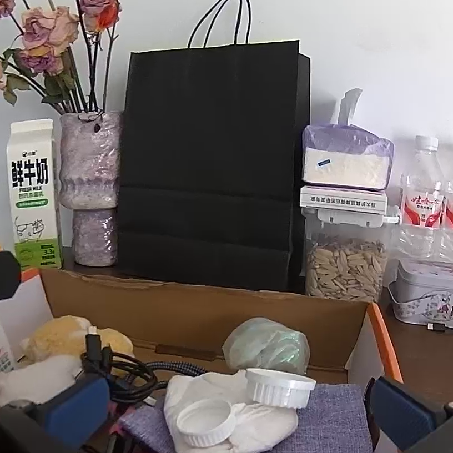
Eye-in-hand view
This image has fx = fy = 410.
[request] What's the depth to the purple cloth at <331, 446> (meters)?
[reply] 0.211 meters
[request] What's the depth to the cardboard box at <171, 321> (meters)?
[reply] 0.371 meters
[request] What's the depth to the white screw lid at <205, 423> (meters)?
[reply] 0.193 meters
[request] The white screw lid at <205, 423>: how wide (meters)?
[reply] 0.029 meters
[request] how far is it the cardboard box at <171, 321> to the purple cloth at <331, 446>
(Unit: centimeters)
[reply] 20.4 centimeters
